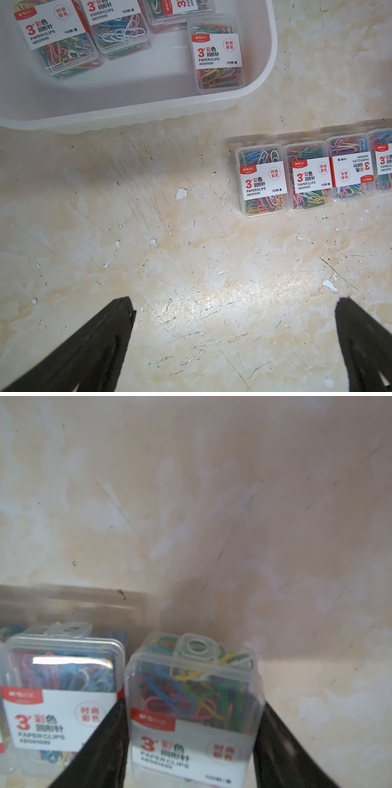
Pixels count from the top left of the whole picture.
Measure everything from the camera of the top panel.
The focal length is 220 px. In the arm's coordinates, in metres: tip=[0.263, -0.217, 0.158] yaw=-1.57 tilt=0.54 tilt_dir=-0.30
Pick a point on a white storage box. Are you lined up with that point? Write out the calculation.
White storage box: pixel (116, 112)
Where the gripper would land: (205, 244)
Error right in the picture: about -0.072 m
Error up in the picture: about 0.107 m
Picture right, in the arm's axes = (cos(yaw), sin(yaw)) = (cos(-1.57), sin(-1.57)) = (0.001, -1.000)
Picture up, in the arm's axes = (-sin(yaw), cos(yaw)) = (1.000, 0.001)
Move = error right * picture right + error up * picture up = -0.072 * (0.001, -1.000) + 0.107 * (1.000, 0.001) = (0.107, 0.072) m
New position = tip + move = (0.263, -0.217) + (0.107, 0.072) = (0.370, -0.145) m
Distance to move = sqrt(0.107^2 + 0.072^2) = 0.129 m
Lined up (within 0.02 m)? 0.129 >= 0.02, so no
